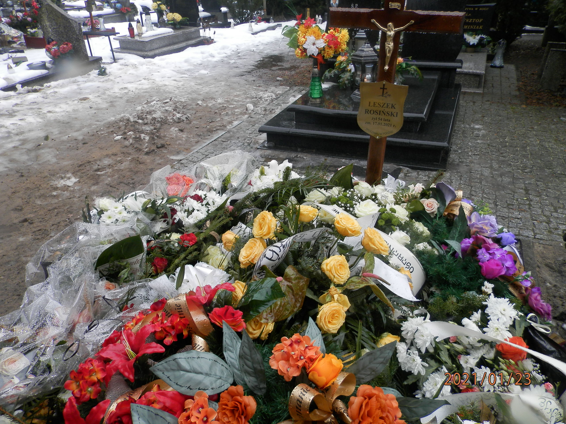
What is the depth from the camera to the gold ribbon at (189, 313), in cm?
100.0
